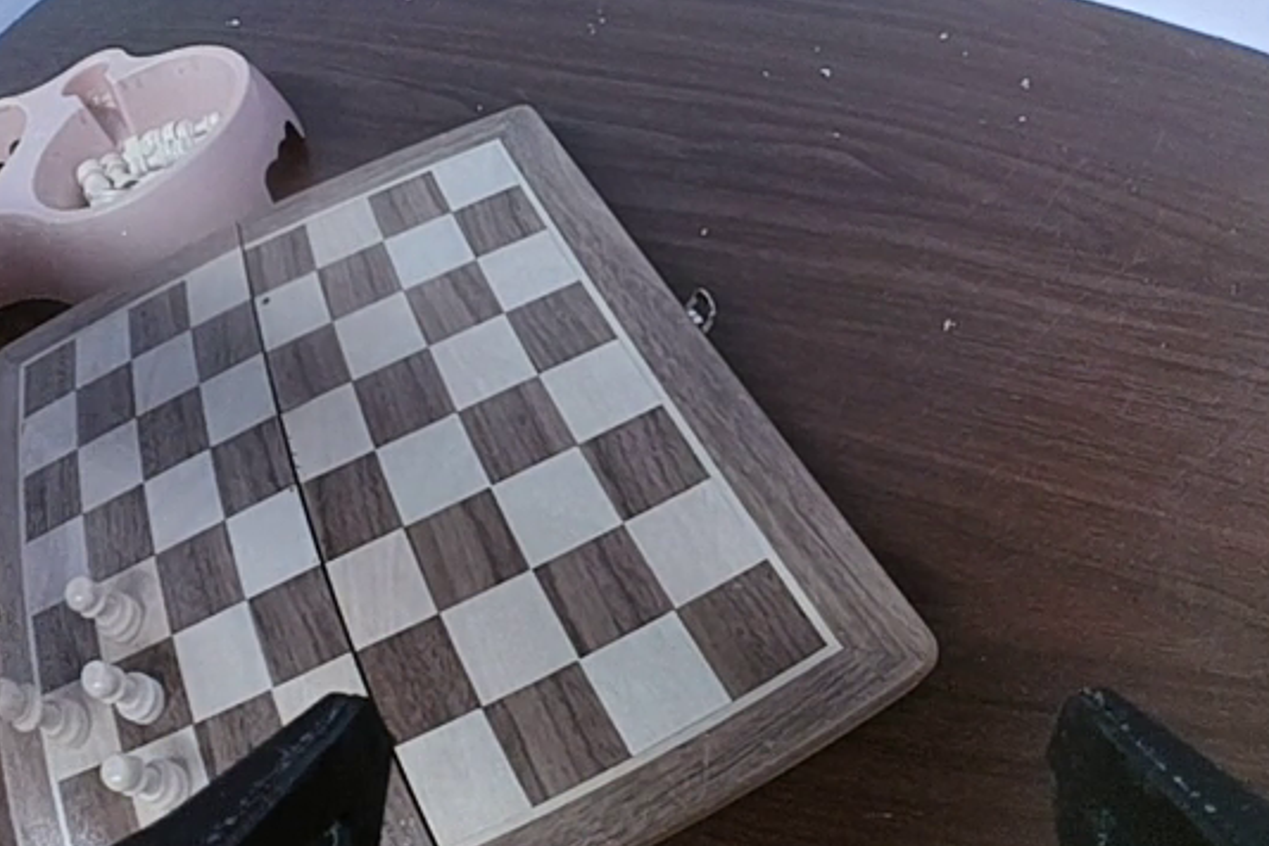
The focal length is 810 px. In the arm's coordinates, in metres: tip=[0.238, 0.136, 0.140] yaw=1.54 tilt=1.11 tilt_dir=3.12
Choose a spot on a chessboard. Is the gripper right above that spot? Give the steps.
Chessboard: at (407, 447)
Going straight down, the gripper lands at: (730, 828)
Offset right in the image ~ -0.100 m
Offset up in the image ~ 0.109 m
Image right, in the arm's axes = (cos(yaw), sin(yaw)) = (cos(1.54), sin(1.54)) = (0.031, 1.000)
Image up, in the arm's axes = (-sin(yaw), cos(yaw)) = (-1.000, 0.031)
Move = offset right * image right + offset up * image up = -0.100 * (0.031, 1.000) + 0.109 * (-1.000, 0.031) = (-0.112, -0.097) m
Target = tip + move = (0.238, 0.136) + (-0.112, -0.097) = (0.126, 0.039) m
Length of the move = sqrt((-0.112)**2 + (-0.097)**2) = 0.148 m
Lined up (within 0.02 m)? 0.148 >= 0.02, so no
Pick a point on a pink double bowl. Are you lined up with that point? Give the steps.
Pink double bowl: at (27, 241)
Going straight down, the gripper lands at: (730, 828)
Offset right in the image ~ -0.334 m
Offset up in the image ~ 0.204 m
Image right, in the arm's axes = (cos(yaw), sin(yaw)) = (cos(1.54), sin(1.54)) = (0.031, 1.000)
Image up, in the arm's axes = (-sin(yaw), cos(yaw)) = (-1.000, 0.031)
Move = offset right * image right + offset up * image up = -0.334 * (0.031, 1.000) + 0.204 * (-1.000, 0.031) = (-0.214, -0.328) m
Target = tip + move = (0.238, 0.136) + (-0.214, -0.328) = (0.024, -0.192) m
Length of the move = sqrt((-0.214)**2 + (-0.328)**2) = 0.392 m
Lined up (within 0.02 m)? 0.392 >= 0.02, so no
